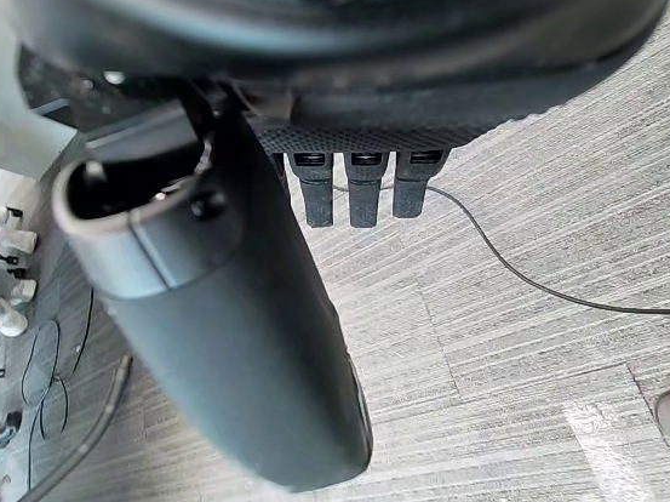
1. Compute the norm of the vector from the spot at (149, 472) to the spot at (19, 233). Give it in centimetres.
153.9 cm
2. From the camera's viewpoint, is the spot at (53, 431) closer in than the spot at (149, 472)? Yes or no?
no
3. distance camera the spot at (296, 281)
Give it in centimetres.
6.9 cm
4. Camera-to-spot at (631, 289) range? Give it in centimetres.
50.4 cm
